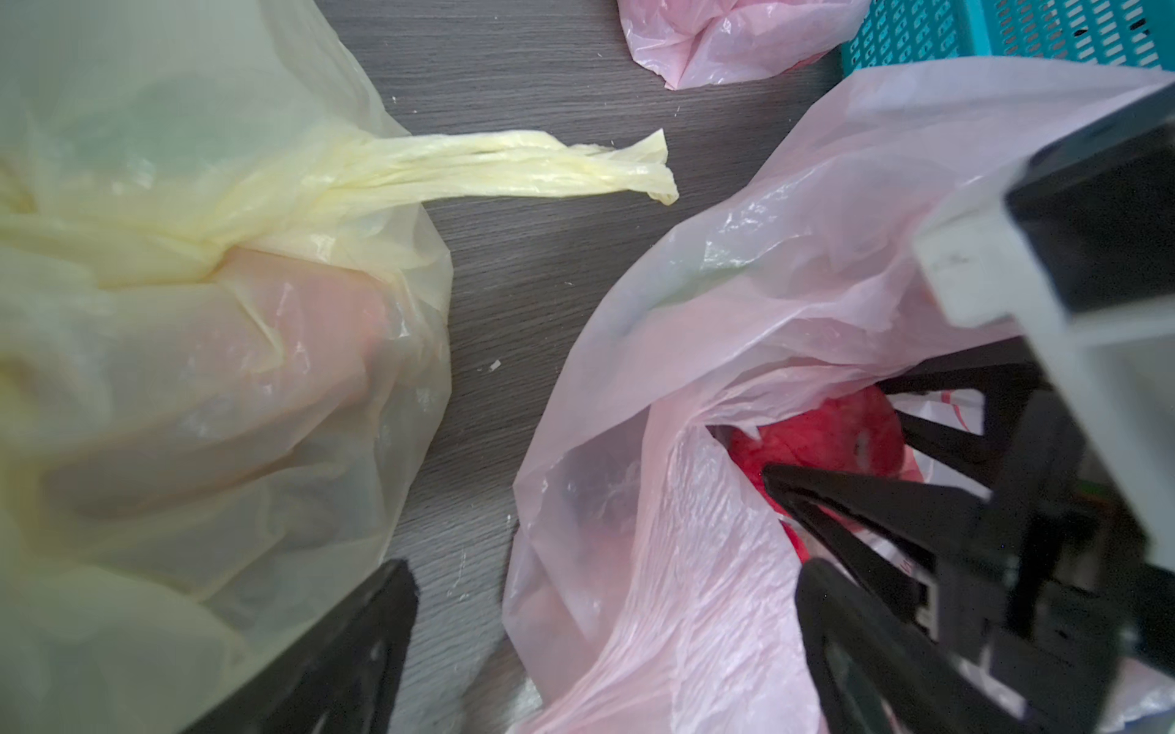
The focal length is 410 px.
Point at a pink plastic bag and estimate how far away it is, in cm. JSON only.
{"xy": [704, 41], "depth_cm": 26.4}
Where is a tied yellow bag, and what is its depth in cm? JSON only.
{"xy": [226, 271], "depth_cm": 11.3}
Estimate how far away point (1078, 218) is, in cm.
7.7
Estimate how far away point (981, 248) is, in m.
0.09
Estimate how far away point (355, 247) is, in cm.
14.2
